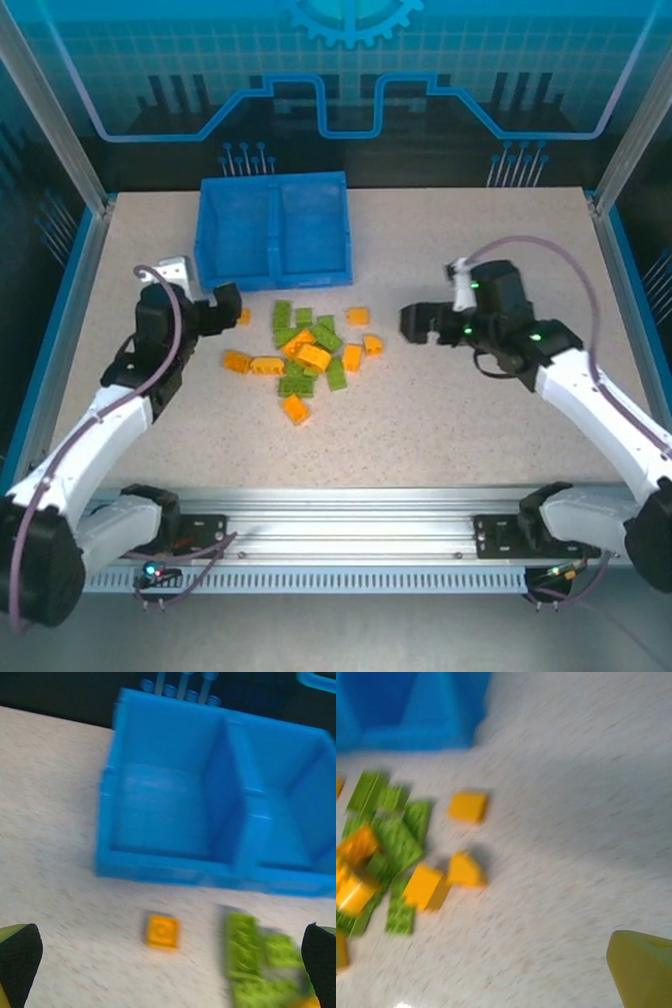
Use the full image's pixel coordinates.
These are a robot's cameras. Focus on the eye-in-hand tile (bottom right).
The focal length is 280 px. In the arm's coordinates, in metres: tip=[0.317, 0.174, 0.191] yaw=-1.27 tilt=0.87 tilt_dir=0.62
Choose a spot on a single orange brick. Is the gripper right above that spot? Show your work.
Single orange brick: pixel (467, 805)
Where the gripper would land: (540, 943)
Gap right in the picture ≈ -0.063 m
Gap up in the picture ≈ 0.146 m
Picture right, in the arm's axes = (cos(yaw), sin(yaw)) = (cos(-1.27), sin(-1.27)) = (0.296, -0.955)
Picture up, in the arm's axes = (-sin(yaw), cos(yaw)) = (0.955, 0.296)
Move = gap right × picture right + gap up × picture up = -0.063 × (0.296, -0.955) + 0.146 × (0.955, 0.296) = (0.121, 0.103) m
New position = tip + move = (0.317, 0.174) + (0.121, 0.103) = (0.438, 0.277) m
Length of the move = √(0.121² + 0.103²) = 0.159 m
Lined up (within 0.02 m)? 0.159 ≥ 0.02, so no
